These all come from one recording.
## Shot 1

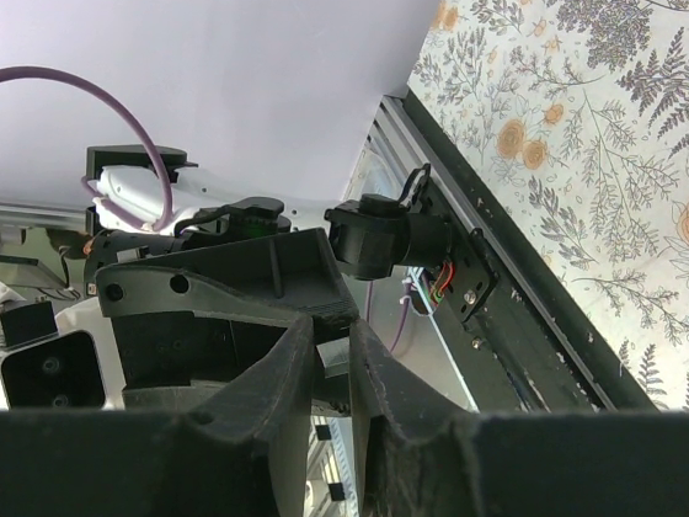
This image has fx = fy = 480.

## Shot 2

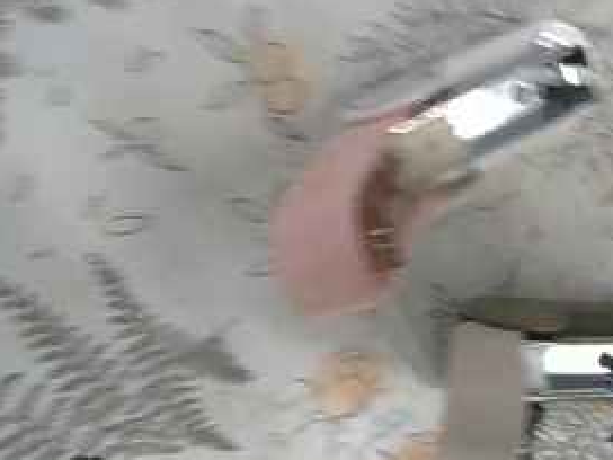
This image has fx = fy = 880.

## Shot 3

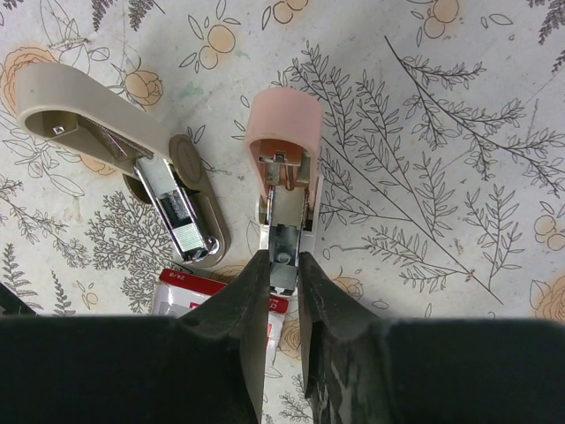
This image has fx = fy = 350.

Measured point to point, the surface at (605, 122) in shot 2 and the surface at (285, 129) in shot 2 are eight centimetres apart.
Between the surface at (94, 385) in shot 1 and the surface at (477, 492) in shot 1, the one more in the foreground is the surface at (477, 492) in shot 1.
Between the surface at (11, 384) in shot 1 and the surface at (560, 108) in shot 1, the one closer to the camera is the surface at (11, 384) in shot 1.
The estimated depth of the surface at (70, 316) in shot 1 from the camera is twenty-two centimetres.
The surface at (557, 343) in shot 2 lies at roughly twenty-two centimetres from the camera.
